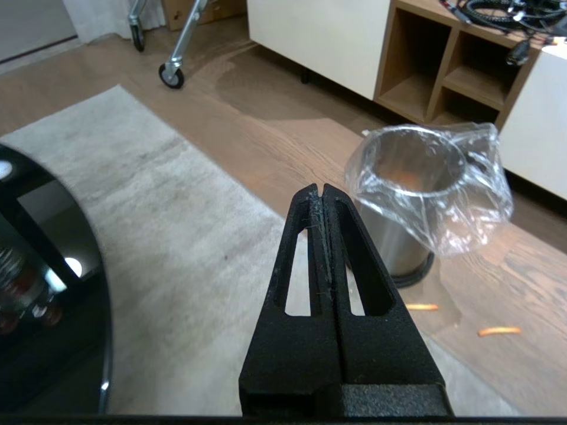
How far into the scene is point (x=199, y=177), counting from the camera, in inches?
Maybe 46.4 in.
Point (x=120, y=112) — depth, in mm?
That's 1426 mm.
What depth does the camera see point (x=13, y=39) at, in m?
Looks like 1.866 m.
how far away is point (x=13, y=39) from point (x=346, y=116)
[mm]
It's about 1687 mm.
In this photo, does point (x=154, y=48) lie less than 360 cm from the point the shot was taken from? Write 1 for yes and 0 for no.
1
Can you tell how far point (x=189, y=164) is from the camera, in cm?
Close to 122.1 cm.
